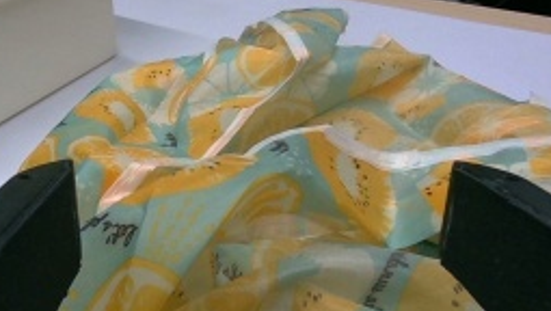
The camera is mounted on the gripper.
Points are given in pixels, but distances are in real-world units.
the spot at <223, 171> to the spot at <353, 1> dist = 14.5in
the spot at <191, 253> to the spot at <450, 98> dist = 6.2in
the spot at <202, 292> to the spot at <444, 167> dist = 3.7in
more distant of the spot at <353, 1> / the spot at <223, 171> = the spot at <353, 1>
distance camera to the spot at <191, 253> = 4.1in
the spot at <202, 292> depth value = 5.4in
